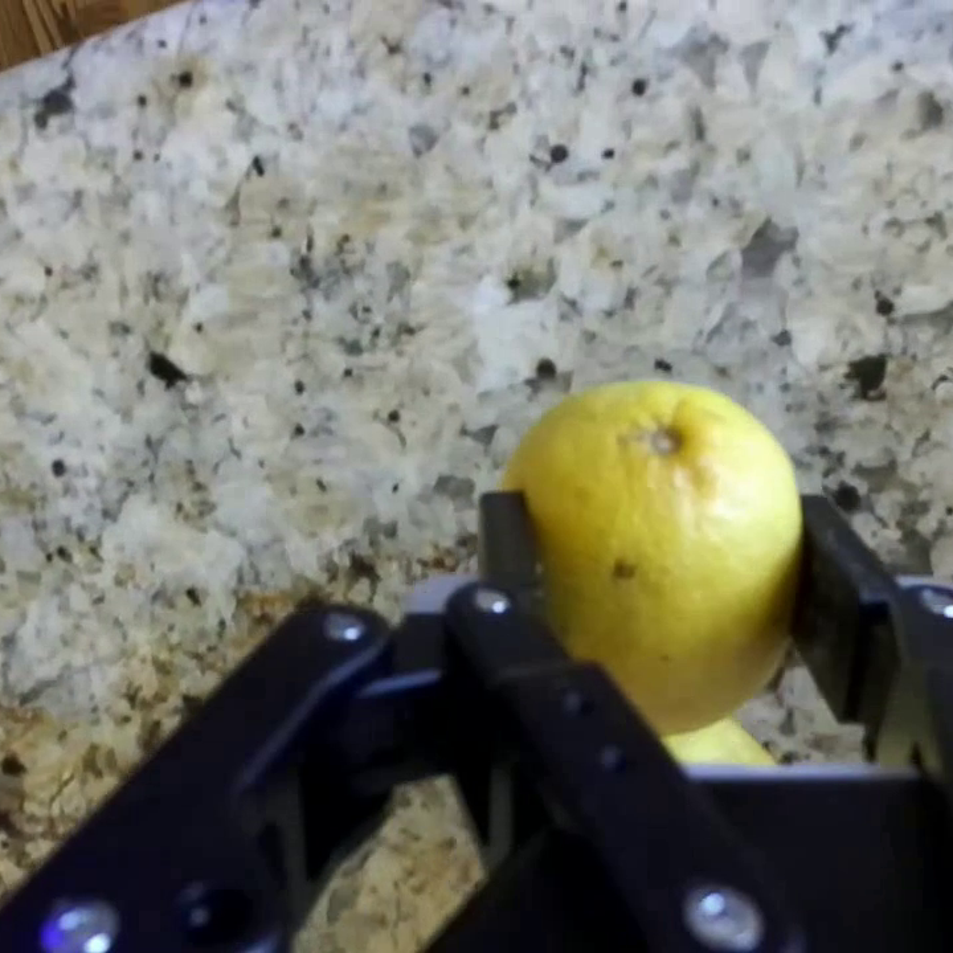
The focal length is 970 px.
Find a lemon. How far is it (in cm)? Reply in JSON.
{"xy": [651, 471], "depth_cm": 15.3}
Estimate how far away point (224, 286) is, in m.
0.238
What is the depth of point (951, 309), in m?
0.214
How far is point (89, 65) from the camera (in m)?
0.232
